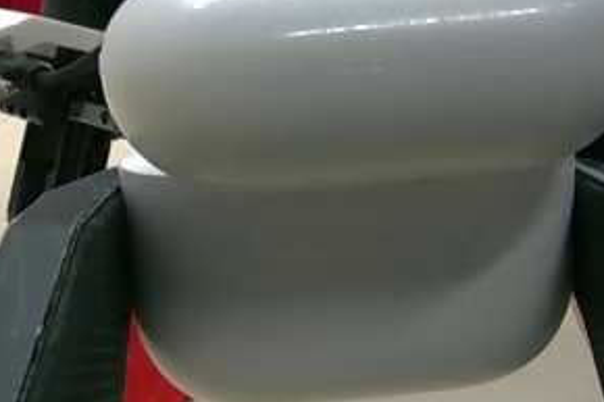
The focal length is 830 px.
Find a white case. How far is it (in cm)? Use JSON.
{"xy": [363, 157], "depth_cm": 7.9}
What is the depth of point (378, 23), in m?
0.077
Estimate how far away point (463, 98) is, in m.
0.077
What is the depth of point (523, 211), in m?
0.087
